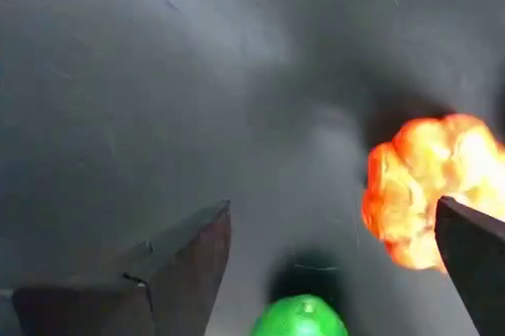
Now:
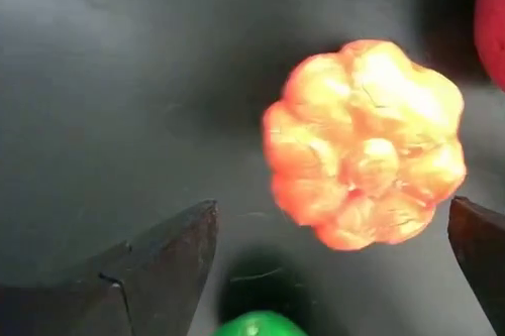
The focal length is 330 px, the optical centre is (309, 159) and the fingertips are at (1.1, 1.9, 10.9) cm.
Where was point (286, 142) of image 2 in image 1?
[390, 178]
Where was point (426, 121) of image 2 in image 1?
[499, 193]
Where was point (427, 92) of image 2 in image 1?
[504, 170]
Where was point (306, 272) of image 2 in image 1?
[354, 276]
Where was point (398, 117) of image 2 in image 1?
[478, 185]
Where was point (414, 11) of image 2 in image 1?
[501, 101]
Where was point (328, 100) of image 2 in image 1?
[430, 157]
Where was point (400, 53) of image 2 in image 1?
[489, 136]
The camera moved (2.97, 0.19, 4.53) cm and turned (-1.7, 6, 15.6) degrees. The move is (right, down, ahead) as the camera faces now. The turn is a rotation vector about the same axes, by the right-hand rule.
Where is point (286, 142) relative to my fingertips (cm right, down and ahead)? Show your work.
Match in image 1: (390, 178)
Lens distortion: small
Corrected for the turn = (390, 178) rotated by (1.7, -6, -15.6) degrees = (355, 151)
Parallax in x = 355 - 286 = 69 px
Pixels from centre = 355 - 309 = 46 px
Depth = (focal length * move right - pixels from centre * move ahead) / parallax = (330 * 2.97 - 46 * 4.53) / 69 = (980.1 - 208.38) / 69 = 771.72 / 69 = 11.2 cm
Right of the camera = (x - centre x) * depth / focal length = (286 - 309) * 11.2 / 330 = -0.8 cm
Down from the camera = (y - centre y) * depth / focal length = (142 - 159) * 11.2 / 330 = -0.6 cm
From the fingertips = (right, down, depth) - fingertips = (-0.8, -0.6, 11.2) - (1.1, 1.9, 10.9) = (-1.9, -2.5, 0.3) cm
Between the fingers? no
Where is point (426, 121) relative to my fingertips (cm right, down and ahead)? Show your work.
Match in image 1: (499, 193)
Lens distortion: small
Corrected for the turn = (499, 193) rotated by (1.7, -6, -15.6) degrees = (456, 137)
Parallax in x = 456 - 426 = 30 px
Pixels from centre = 456 - 309 = 147 px
Depth = (focal length * move right - pixels from centre * move ahead) / parallax = (330 * 2.97 - 147 * 4.53) / 30 = (980.1 - 665.91) / 30 = 314.19 / 30 = 10.5 cm
Right of the camera = (x - centre x) * depth / focal length = (426 - 309) * 10.5 / 330 = 3.7 cm
Down from the camera = (y - centre y) * depth / focal length = (121 - 159) * 10.5 / 330 = -1.2 cm
From the fingertips = (right, down, depth) - fingertips = (3.7, -1.2, 10.5) - (1.1, 1.9, 10.9) = (2.6, -3.1, -0.4) cm
Between the fingers? no
